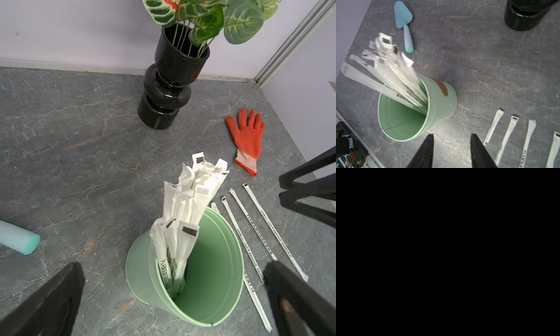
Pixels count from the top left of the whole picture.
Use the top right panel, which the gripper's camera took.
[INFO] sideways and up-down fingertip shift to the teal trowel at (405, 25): 6.7 inches to the left / 3.4 inches up.
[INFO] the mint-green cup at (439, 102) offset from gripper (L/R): 0.8 inches to the left.
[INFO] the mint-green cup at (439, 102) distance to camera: 7.3 inches.
